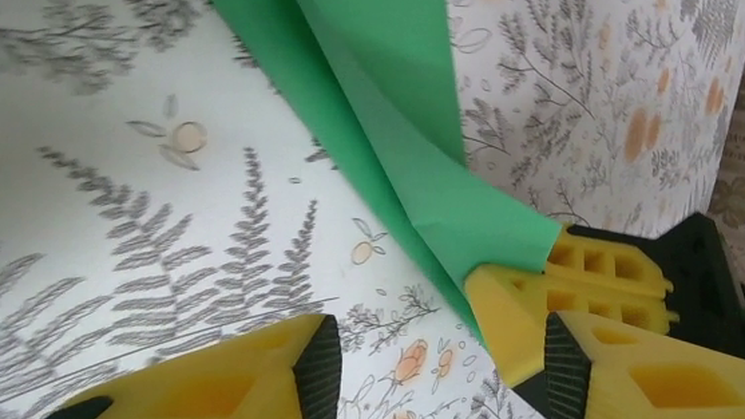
Quick one: is the green sheet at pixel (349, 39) leftward of the tool tip? True or false? True
would 7.6 centimetres of forward travel leave the gripper short of the floral cloth at pixel (177, 217)
True or false? False
Relative to the hand, does the floral cloth at pixel (177, 217) fall on the left or right? Left, as far as I can tell.
